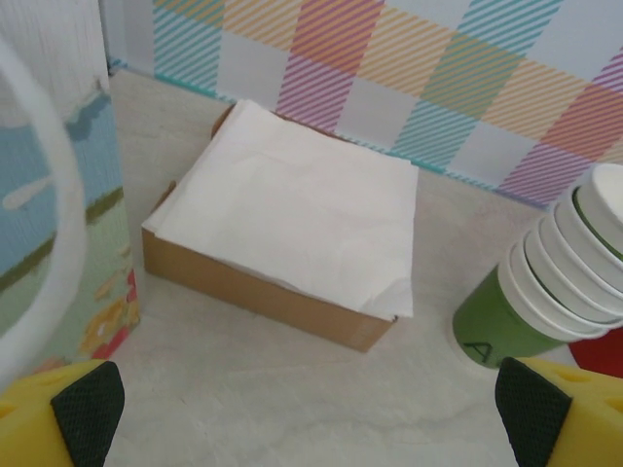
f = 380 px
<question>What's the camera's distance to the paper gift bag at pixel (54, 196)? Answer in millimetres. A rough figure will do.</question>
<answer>146 millimetres</answer>
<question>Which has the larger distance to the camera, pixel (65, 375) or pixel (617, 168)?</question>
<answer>Pixel (617, 168)</answer>
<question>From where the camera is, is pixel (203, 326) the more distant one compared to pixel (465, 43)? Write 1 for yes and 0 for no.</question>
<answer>0</answer>
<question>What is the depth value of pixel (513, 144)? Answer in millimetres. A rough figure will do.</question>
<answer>519 millimetres</answer>
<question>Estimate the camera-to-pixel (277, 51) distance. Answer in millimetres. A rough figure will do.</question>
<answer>478 millimetres</answer>
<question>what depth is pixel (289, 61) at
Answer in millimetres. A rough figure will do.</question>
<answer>486 millimetres</answer>
